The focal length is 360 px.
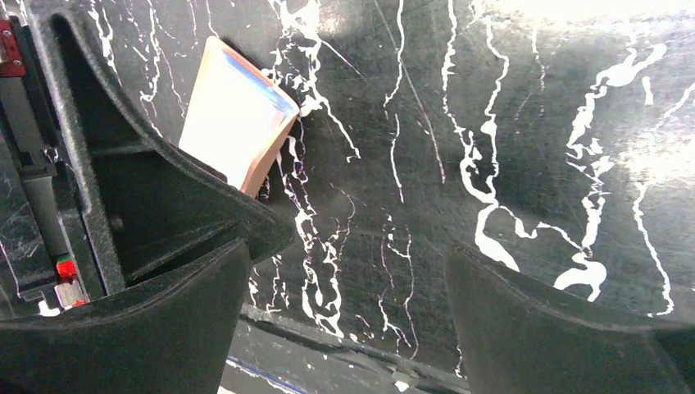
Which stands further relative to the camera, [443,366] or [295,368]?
[295,368]

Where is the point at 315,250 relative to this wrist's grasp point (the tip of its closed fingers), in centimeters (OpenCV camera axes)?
(-2.4, 2.0, 12.9)

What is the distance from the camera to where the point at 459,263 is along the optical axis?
0.421 ft

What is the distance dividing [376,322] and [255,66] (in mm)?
206

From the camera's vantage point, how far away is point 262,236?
156mm

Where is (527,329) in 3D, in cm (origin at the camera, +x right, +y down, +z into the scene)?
(4.1, 2.9, 8.0)

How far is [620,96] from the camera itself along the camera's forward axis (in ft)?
0.495

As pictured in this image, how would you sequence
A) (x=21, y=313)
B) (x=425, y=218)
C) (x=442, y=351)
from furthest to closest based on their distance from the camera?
(x=21, y=313) → (x=442, y=351) → (x=425, y=218)

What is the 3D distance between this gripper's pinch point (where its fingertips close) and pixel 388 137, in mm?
89

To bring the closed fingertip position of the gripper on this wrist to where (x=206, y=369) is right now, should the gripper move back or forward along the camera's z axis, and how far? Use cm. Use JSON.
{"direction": "back", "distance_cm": 4.3}

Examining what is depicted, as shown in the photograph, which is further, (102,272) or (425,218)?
(425,218)

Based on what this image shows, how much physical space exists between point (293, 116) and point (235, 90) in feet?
0.173

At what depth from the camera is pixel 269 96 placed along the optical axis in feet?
0.797

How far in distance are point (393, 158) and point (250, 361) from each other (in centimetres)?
30.6

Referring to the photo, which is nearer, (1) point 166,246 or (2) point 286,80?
(1) point 166,246

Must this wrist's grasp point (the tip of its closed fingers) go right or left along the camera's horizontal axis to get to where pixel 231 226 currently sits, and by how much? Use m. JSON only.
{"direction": "left", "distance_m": 0.046}

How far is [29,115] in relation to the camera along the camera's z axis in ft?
0.411

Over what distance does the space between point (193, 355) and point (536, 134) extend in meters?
0.171

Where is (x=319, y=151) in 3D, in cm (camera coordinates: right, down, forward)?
(-2.0, -3.3, 24.1)

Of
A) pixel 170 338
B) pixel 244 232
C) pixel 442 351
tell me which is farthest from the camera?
pixel 442 351

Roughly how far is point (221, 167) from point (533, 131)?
209mm

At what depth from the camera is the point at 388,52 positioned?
194 mm

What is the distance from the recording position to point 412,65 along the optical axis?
0.623 ft

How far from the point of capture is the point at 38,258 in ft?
0.383

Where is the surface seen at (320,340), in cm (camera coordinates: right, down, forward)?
(-2.5, 12.6, 32.1)

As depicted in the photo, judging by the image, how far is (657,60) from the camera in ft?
0.463

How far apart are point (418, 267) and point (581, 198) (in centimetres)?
10.3
